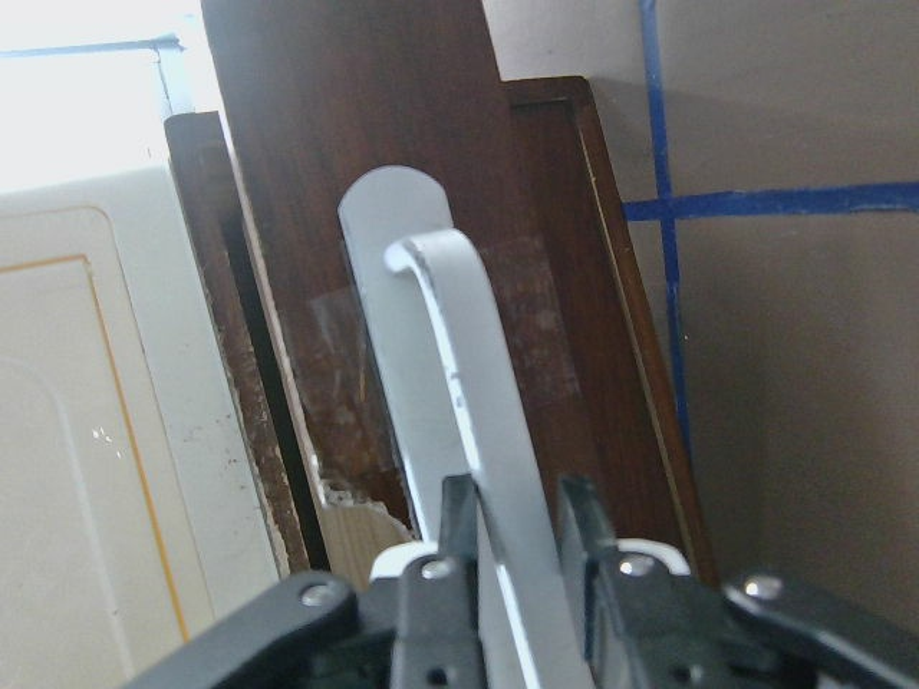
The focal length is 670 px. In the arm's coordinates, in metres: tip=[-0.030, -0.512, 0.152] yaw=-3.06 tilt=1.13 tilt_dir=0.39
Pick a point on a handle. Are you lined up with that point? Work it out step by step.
Handle: at (467, 386)
Going straight down, the gripper lands: right of the image
Gap right in the image ≈ -0.001 m
Gap up in the image ≈ 0.035 m
Image right, in the arm's axes = (cos(yaw), sin(yaw)) = (cos(-3.06), sin(-3.06)) = (-0.997, -0.082)
Image up, in the arm's axes = (-sin(yaw), cos(yaw)) = (0.082, -0.997)
Move = gap right · image right + gap up · image up = -0.001 · (-0.997, -0.082) + 0.035 · (0.082, -0.997) = (0.004, -0.035) m
New position = tip + move = (-0.030, -0.512) + (0.004, -0.035) = (-0.026, -0.547) m
Distance to move = √(0.004² + (-0.035)²) = 0.035 m
Lined up (within 0.02 m)? 0.035 ≥ 0.02, so no
